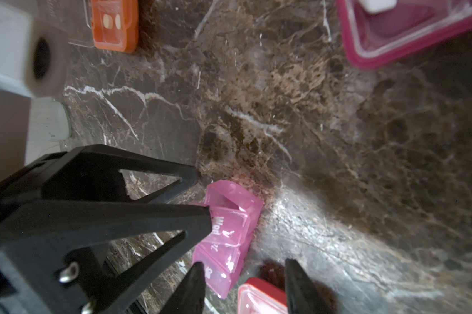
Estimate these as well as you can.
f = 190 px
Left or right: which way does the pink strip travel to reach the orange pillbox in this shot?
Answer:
left
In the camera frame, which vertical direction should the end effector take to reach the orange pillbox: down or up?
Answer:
up
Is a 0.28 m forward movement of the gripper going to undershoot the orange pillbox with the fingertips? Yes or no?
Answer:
No.
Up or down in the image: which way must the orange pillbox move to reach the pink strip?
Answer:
down
